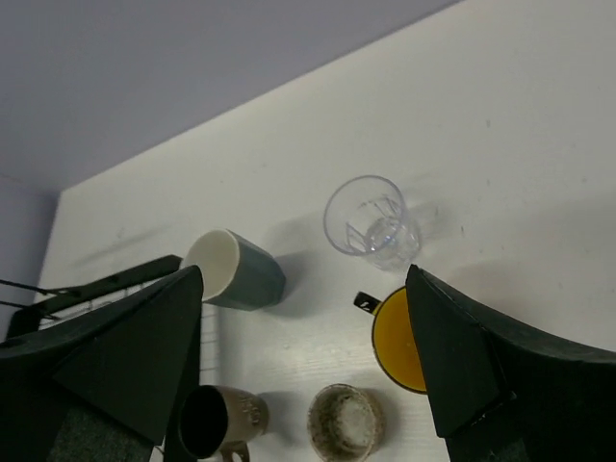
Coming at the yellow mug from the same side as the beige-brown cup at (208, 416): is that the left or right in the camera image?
Left
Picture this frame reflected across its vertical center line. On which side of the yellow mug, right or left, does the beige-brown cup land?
Right
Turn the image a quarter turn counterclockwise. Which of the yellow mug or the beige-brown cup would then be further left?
The yellow mug
